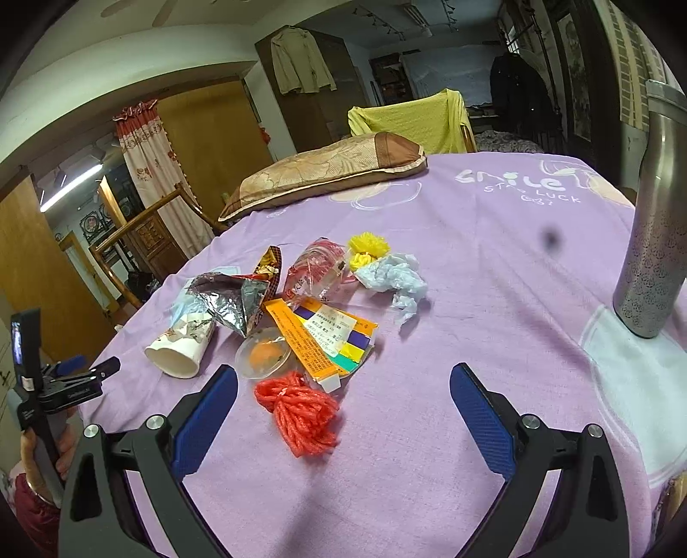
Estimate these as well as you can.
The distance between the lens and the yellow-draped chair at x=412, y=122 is 103.5 cm.
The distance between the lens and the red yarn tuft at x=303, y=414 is 15.6 cm.
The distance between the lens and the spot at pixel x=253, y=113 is 211.5 cm.
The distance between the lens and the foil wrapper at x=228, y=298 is 24.5 cm.
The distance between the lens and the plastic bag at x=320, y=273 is 25.0 cm.
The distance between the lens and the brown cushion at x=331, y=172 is 60.6 cm.
